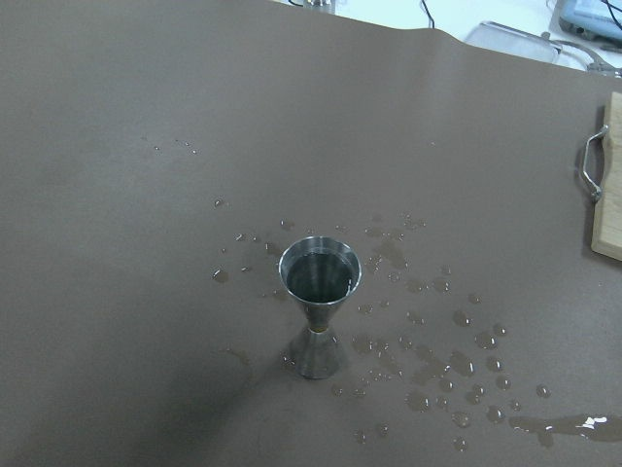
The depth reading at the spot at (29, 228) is 418 mm.
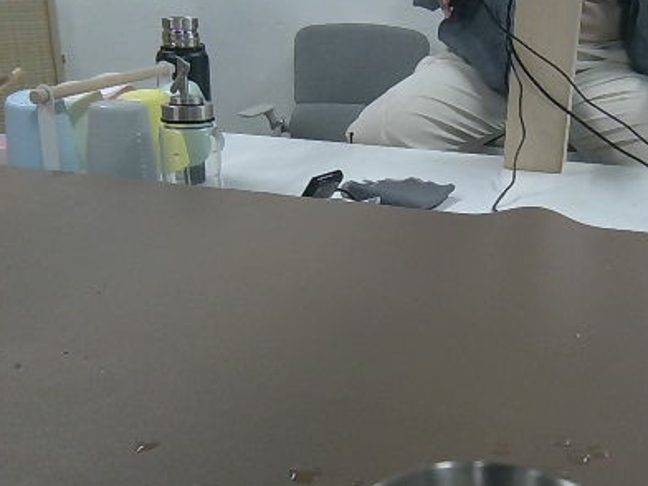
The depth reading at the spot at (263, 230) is 608 mm.
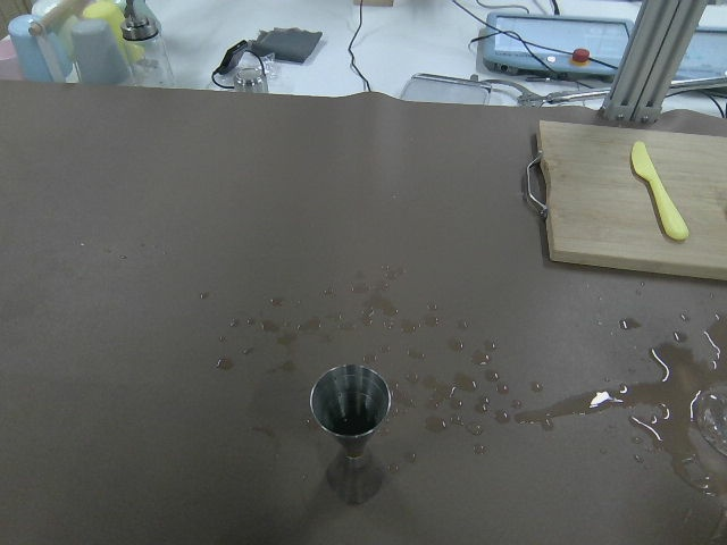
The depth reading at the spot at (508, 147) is 671 mm.
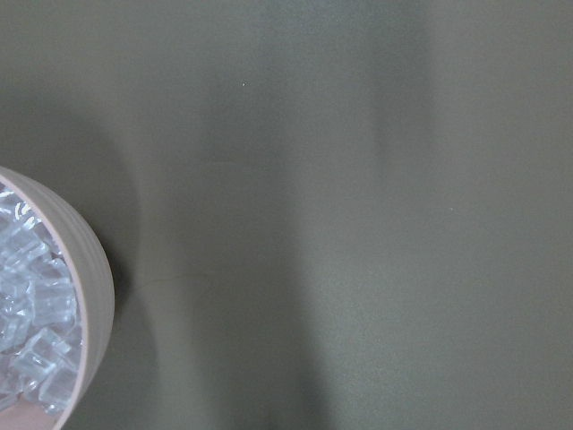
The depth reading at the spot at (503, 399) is 308 mm.
